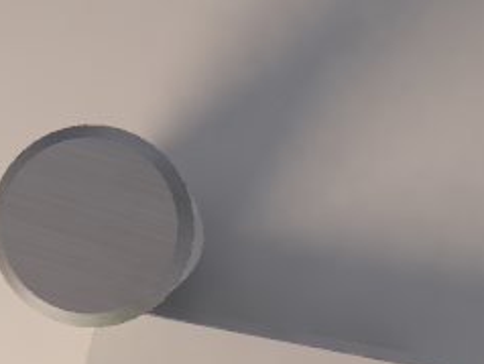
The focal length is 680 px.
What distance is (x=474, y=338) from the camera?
0.306 meters

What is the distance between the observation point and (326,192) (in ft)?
1.019

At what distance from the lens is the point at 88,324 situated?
0.173 meters

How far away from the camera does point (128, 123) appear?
31.0 cm

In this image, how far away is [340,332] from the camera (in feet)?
0.999

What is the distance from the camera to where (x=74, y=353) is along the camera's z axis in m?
0.299

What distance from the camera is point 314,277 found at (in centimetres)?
30.7

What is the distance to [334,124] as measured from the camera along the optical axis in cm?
31.4

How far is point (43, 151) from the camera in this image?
6.84 inches
